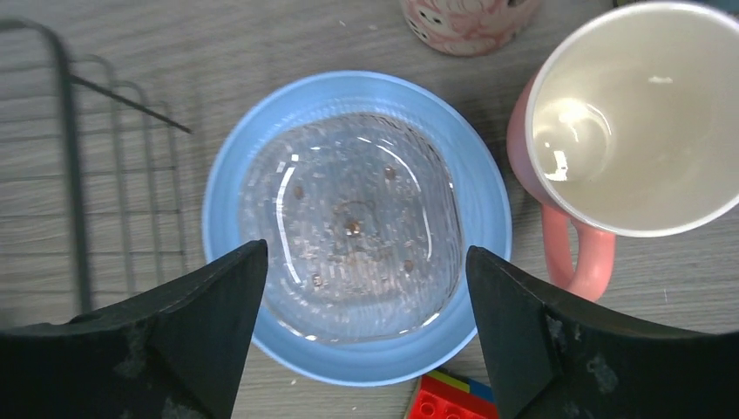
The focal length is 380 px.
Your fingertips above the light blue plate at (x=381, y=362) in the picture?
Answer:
yes
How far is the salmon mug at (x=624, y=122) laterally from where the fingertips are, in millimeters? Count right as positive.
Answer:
+143
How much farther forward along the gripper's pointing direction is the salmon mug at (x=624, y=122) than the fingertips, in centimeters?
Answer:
8.8
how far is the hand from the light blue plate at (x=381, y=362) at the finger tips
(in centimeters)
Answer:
12.4
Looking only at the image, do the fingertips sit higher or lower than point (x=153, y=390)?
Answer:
higher
